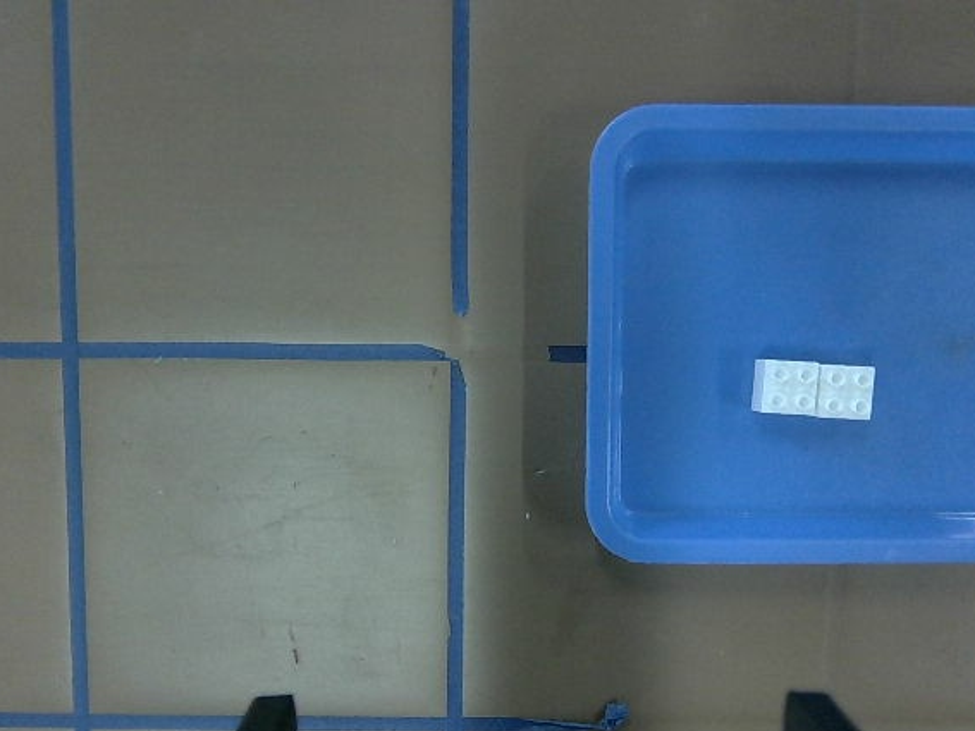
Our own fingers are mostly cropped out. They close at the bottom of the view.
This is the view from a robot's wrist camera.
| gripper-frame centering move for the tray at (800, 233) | 18.0 cm right, 13.2 cm up |
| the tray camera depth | 48.9 cm |
